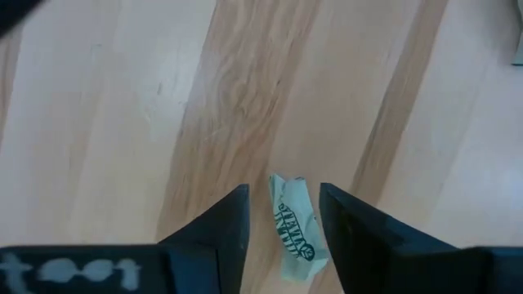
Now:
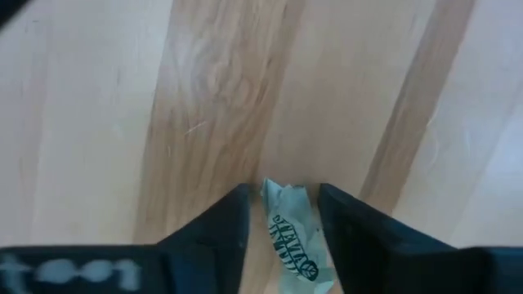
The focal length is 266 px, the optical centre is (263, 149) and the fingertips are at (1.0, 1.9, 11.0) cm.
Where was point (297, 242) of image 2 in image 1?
[297, 228]
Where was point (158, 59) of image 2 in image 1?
[192, 75]
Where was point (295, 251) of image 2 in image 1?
[295, 235]
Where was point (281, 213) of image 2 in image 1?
[285, 202]
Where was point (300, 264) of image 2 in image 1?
[299, 246]
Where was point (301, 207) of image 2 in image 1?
[301, 196]
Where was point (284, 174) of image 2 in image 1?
[287, 171]
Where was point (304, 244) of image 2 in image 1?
[303, 230]
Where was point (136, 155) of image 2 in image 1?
[167, 153]
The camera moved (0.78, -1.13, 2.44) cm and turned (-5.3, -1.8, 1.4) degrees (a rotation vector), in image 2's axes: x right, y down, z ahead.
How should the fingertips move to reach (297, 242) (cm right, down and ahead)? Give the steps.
Match in image 1: (297, 228)
Lens distortion: small
With the camera's turn undone = (297, 228) rotated by (5.3, 1.8, -1.4) degrees = (306, 201)
Disparity in y = 201 − 242 = -41 px
Pixels from centre = 201 − 149 = 52 px
Depth = (focal length × move down − pixels from centre × move ahead) / disparity = (266 × (-1.13) − 52 × 2.44) / (-41) = (-300.58 − 126.88) / (-41) = -427.46 / (-41) = 10.4 cm
Right of the camera = (x − centre x) × depth / focal length = (297 − 263) × 10.4 / 266 = 1.3 cm
Down from the camera = (y − centre y) × depth / focal length = (242 − 149) × 10.4 / 266 = 3.6 cm
Offset = (right, down, depth) − fingertips = (1.3, 3.6, 10.4) − (1.0, 1.9, 11.0) = (0.3, 1.7, -0.6) cm
Would the fingertips close on that exact spot? maybe
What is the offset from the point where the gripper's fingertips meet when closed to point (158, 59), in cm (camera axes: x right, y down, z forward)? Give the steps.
Match in image 1: (192, 75)
Lens distortion: small
With the camera's turn undone = (192, 75) rotated by (5.3, 1.8, -1.4) degrees = (197, 50)
Disparity in x = 197 − 158 = 39 px
Pixels from centre = 197 − 263 = -66 px
Depth = (focal length × move right − pixels from centre × move ahead) / disparity = (266 × 0.78 − (-66) × 2.44) / 39 = (207.48 − (-161.04)) / 39 = 368.52 / 39 = 9.4 cm
Right of the camera = (x − centre x) × depth / focal length = (158 − 263) × 9.4 / 266 = -3.7 cm
Down from the camera = (y − centre y) × depth / focal length = (59 − 149) × 9.4 / 266 = -3.2 cm
Offset = (right, down, depth) − fingertips = (-3.7, -3.2, 9.4) − (1.0, 1.9, 11.0) = (-4.7, -5.1, -1.6) cm
Would the fingertips close on that exact spot? no
